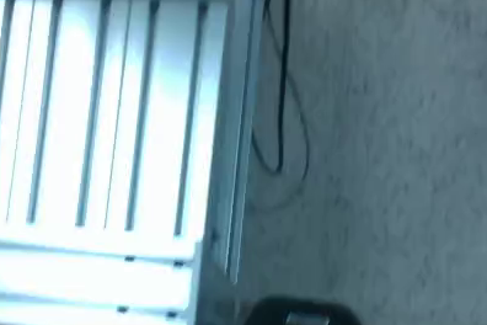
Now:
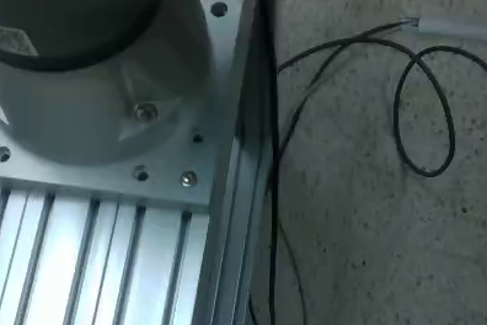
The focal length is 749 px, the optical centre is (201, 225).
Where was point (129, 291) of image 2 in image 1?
[151, 91]
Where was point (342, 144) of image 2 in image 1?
out of view
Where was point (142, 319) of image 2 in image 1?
[167, 118]
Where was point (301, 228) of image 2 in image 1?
[300, 55]
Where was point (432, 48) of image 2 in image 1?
out of view
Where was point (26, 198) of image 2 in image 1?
out of view
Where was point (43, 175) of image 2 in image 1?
out of view
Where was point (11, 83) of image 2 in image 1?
out of view
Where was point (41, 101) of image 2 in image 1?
out of view
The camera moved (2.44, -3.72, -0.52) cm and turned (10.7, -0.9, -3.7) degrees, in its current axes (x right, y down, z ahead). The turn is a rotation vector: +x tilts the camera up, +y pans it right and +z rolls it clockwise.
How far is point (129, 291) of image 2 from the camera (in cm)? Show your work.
Match in image 1: (151, 91)
Lens distortion: small
With the camera's turn undone = (151, 91) rotated by (-10.7, 0.9, 3.7) degrees = (168, 230)
Shift in y = 230 - 291 = -61 px
Pixels from centre = 230 - 225 = 5 px
Depth = (focal length × move down - pixels from centre × move ahead) / shift = (749 × (-3.72) - 5 × (-0.52)) / (-61) = (-2786.28 - (-2.6)) / (-61) = -2783.68 / (-61) = 45.6 cm
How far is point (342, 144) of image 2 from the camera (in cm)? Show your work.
Match in image 1: out of view, so can't triangulate
Estimated depth ≈ 132.6 cm
